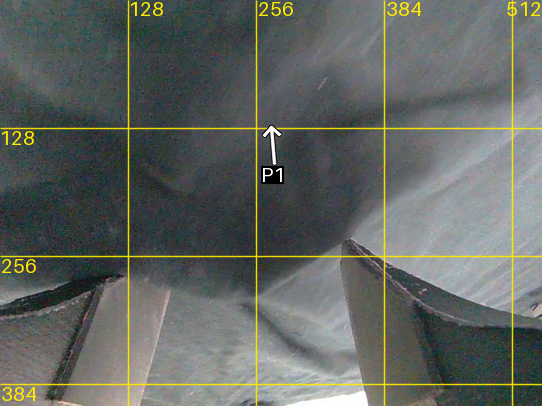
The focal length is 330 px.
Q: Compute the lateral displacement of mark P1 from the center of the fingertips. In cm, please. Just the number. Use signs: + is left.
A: -0.6
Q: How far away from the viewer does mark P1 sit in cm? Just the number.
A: 12.0
